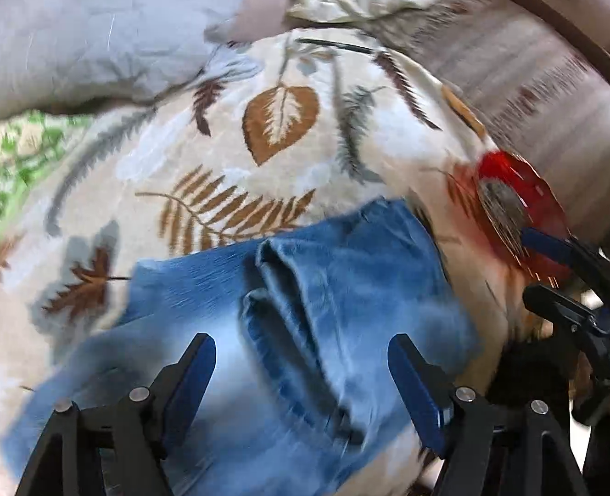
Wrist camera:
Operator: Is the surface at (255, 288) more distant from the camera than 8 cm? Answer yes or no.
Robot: Yes
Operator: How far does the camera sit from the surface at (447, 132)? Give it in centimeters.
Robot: 38.4 cm
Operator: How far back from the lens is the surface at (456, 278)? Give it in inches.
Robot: 10.9 in
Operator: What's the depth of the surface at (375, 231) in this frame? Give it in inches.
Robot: 8.8 in
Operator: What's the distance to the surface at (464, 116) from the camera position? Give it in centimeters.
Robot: 36.2 cm
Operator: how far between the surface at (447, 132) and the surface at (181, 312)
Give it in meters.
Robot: 0.439 m
